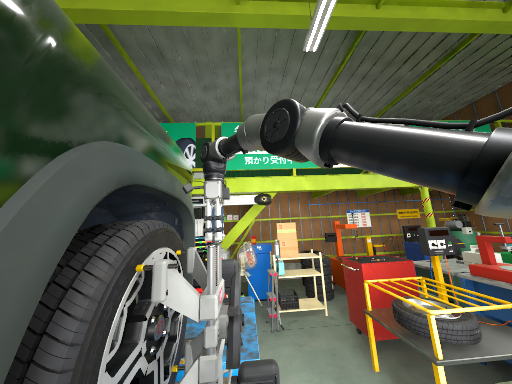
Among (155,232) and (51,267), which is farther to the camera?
(155,232)

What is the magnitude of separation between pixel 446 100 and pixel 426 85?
1258mm

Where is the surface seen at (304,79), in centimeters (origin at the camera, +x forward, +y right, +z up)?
(395.5, 106.9, 248.0)

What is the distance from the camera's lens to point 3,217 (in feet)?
0.645

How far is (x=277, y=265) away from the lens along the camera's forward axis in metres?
2.951

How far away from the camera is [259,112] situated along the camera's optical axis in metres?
5.047

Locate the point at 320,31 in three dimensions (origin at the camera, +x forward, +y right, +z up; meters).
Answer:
(1.819, 0.654, 1.627)

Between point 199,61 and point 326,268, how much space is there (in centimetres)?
468.3

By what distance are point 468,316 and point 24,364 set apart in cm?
245.6

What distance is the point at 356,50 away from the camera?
10.799 ft

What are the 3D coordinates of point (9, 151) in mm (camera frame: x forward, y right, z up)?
(209, -287, 47)

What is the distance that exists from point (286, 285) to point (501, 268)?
3492mm

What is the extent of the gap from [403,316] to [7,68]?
2.415 meters

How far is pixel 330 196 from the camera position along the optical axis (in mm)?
5410

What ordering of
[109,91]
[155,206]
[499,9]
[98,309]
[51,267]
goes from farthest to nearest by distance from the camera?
[499,9] → [155,206] → [109,91] → [98,309] → [51,267]

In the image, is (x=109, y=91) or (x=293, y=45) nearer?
(x=109, y=91)

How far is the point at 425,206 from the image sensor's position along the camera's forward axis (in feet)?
11.899

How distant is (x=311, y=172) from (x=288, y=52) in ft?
8.002

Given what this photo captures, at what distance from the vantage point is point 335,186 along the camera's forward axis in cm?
355.5

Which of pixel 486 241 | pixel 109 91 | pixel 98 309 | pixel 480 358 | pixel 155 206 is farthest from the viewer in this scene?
pixel 486 241

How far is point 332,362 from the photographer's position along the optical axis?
6.364 feet

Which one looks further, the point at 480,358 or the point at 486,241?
the point at 486,241

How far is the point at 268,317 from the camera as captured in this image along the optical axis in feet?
9.150
